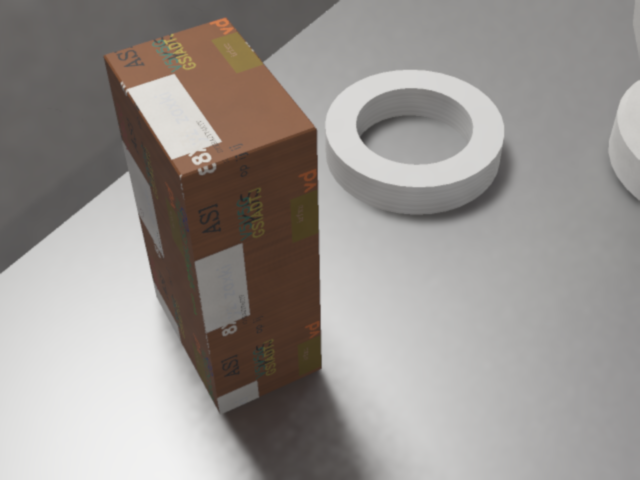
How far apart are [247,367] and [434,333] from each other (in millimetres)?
114

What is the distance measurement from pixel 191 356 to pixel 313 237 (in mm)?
120

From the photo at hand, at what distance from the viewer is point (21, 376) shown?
52.1 centimetres

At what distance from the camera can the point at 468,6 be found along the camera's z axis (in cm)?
75.2

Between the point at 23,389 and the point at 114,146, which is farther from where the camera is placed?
the point at 114,146

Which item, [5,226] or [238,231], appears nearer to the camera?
[238,231]

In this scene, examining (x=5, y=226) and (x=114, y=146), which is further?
(x=114, y=146)

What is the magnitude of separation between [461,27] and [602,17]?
0.110m

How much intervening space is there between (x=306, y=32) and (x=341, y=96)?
0.113m

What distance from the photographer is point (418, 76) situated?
655mm

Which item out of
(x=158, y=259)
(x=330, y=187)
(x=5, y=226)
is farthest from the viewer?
(x=5, y=226)

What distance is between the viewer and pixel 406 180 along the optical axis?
0.586 meters

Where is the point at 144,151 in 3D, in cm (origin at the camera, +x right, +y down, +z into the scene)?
(-7.8, -3.9, 42.4)

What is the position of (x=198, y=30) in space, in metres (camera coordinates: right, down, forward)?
(-0.056, -0.096, 0.441)

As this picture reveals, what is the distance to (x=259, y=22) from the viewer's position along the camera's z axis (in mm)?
1012

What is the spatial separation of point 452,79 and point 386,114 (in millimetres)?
50

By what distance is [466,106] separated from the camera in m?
0.632

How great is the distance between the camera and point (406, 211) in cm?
59.8

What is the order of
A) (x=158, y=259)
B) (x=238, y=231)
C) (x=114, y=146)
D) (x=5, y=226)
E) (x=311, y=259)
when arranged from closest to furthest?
1. (x=238, y=231)
2. (x=311, y=259)
3. (x=158, y=259)
4. (x=5, y=226)
5. (x=114, y=146)

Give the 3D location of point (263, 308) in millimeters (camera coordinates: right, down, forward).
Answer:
(-27, 33, 458)

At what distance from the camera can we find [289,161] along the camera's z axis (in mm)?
399

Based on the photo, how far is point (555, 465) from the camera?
0.480 m

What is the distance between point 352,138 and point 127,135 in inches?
7.83
